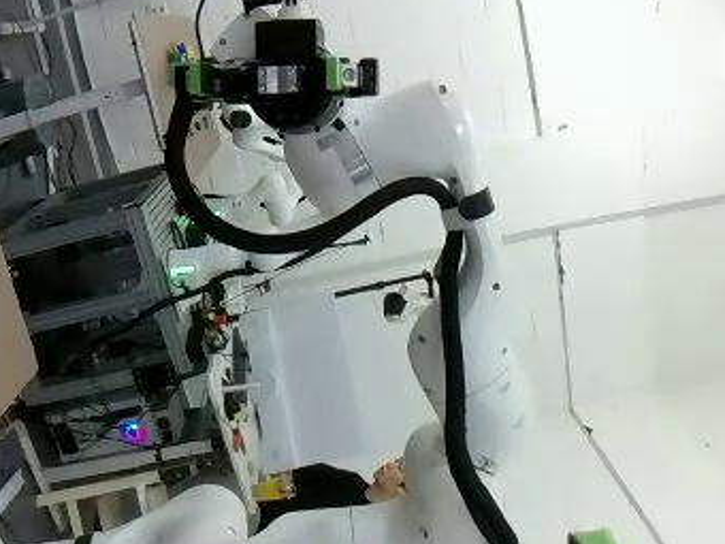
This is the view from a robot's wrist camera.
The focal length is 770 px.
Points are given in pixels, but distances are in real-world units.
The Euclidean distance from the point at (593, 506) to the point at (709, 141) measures 191 centimeters.
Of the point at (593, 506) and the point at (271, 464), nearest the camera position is the point at (271, 464).
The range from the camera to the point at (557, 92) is 357 centimeters.
